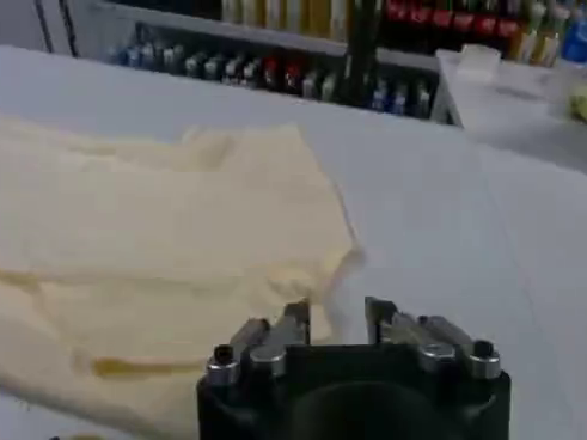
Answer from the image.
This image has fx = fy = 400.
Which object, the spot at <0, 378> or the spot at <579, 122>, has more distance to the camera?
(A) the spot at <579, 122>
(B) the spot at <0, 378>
(A) the spot at <579, 122>
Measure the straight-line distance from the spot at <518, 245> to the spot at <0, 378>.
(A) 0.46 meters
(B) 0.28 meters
(A) 0.46 meters
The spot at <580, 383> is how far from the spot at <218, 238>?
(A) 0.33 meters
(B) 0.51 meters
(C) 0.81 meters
(A) 0.33 meters
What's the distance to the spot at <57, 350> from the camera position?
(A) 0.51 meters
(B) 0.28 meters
(B) 0.28 meters
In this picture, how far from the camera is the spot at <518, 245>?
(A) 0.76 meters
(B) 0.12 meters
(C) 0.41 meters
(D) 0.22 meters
(C) 0.41 meters
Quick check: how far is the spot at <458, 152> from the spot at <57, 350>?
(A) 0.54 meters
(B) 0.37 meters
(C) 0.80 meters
(A) 0.54 meters
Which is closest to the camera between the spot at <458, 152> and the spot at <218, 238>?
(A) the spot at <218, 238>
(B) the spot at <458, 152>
(A) the spot at <218, 238>
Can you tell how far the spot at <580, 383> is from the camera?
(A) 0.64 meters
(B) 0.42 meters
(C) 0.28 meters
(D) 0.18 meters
(C) 0.28 meters
